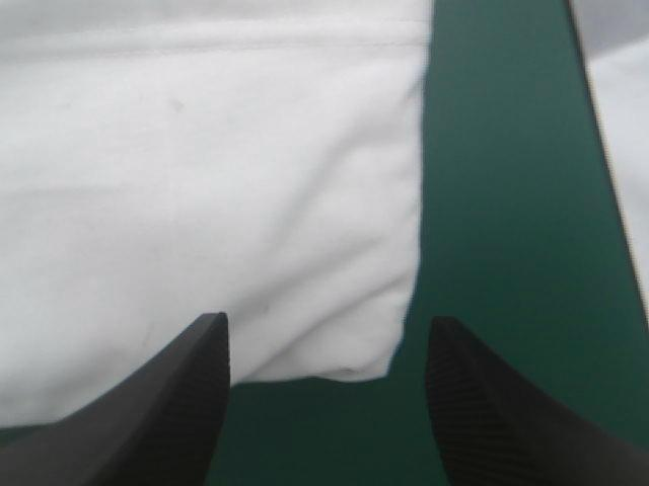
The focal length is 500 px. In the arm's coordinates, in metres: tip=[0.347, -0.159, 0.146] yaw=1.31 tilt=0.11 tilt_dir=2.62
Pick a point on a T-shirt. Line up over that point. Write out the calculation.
T-shirt: at (204, 182)
Spot straight below the gripper: (320, 247)
Offset right in the image ≈ -0.045 m
Offset up in the image ≈ 0.026 m
Image right, in the arm's axes = (cos(yaw), sin(yaw)) = (cos(1.31), sin(1.31)) = (0.258, 0.966)
Image up, in the arm's axes = (-sin(yaw), cos(yaw)) = (-0.966, 0.258)
Move = offset right * image right + offset up * image up = -0.045 * (0.258, 0.966) + 0.026 * (-0.966, 0.258) = (-0.037, -0.037) m
Target = tip + move = (0.347, -0.159) + (-0.037, -0.037) = (0.310, -0.196) m
Length of the move = sqrt((-0.037)^2 + (-0.037)^2) = 0.052 m
Lined up before moving (within 0.02 m)? 0.052 >= 0.02, so no
